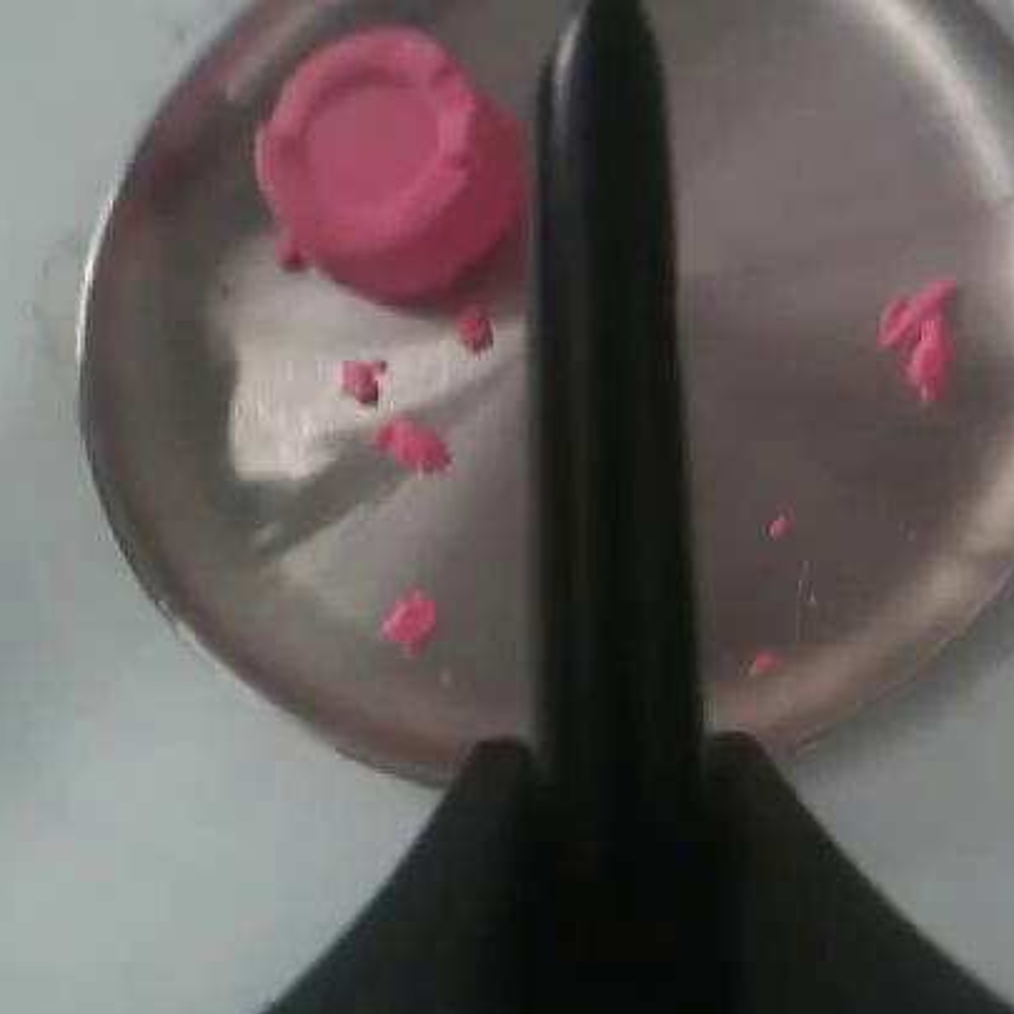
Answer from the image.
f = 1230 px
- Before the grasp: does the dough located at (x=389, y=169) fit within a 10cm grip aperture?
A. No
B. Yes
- B. Yes
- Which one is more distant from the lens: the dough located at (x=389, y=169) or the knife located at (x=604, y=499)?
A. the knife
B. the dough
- B. the dough
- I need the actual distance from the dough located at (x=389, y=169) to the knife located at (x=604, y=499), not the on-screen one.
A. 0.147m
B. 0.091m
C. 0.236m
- C. 0.236m
